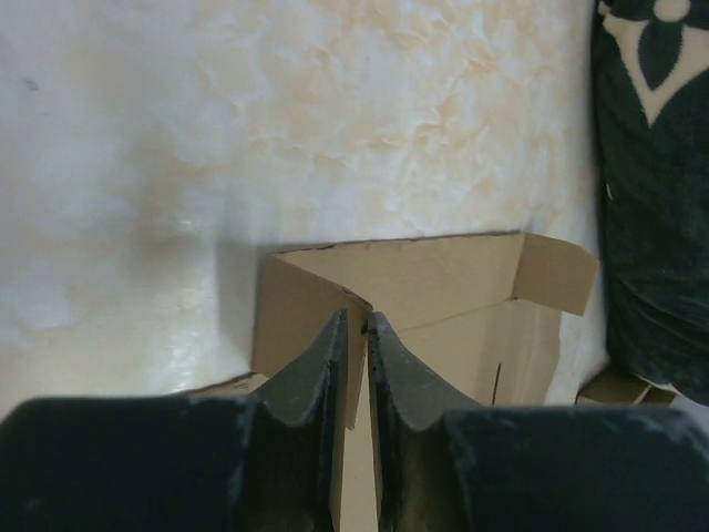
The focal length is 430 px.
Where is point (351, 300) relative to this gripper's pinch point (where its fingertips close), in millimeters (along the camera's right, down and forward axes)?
(-4, -6, 17)

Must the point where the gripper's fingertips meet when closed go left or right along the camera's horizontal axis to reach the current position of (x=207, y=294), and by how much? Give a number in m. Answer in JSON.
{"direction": "left", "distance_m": 0.064}

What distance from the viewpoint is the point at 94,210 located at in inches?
5.60

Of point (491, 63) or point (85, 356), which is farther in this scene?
point (491, 63)

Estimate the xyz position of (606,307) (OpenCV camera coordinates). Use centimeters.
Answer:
(34.5, 5.7, 60.1)

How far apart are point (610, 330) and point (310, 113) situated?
1.961 feet

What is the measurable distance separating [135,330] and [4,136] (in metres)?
0.074

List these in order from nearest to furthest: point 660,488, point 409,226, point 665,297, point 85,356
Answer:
point 660,488
point 85,356
point 409,226
point 665,297

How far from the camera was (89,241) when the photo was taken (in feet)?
0.470

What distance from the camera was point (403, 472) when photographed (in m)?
0.054

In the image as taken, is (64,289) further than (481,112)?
No

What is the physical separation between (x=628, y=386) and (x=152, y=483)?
0.745m

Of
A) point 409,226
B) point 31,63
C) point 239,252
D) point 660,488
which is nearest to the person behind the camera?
point 660,488

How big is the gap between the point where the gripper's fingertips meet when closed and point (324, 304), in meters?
0.030

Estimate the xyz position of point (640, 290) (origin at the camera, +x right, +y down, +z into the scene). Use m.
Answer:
(0.317, 0.027, 0.483)

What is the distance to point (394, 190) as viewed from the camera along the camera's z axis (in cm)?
24.2

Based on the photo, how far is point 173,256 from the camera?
0.164 meters

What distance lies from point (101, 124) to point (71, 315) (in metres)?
0.064

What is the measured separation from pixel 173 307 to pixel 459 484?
6.17 inches

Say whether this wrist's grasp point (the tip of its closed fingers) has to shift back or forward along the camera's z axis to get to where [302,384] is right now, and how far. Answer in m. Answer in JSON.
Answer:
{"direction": "back", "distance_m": 0.063}

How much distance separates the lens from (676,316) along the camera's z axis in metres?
0.464

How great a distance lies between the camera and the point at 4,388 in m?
0.136

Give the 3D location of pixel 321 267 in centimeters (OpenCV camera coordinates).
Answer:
(-1.9, 0.0, 21.7)

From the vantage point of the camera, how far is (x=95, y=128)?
0.450ft

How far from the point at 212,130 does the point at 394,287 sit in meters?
0.146

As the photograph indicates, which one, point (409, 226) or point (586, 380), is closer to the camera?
point (409, 226)

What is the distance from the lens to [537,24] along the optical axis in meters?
0.309
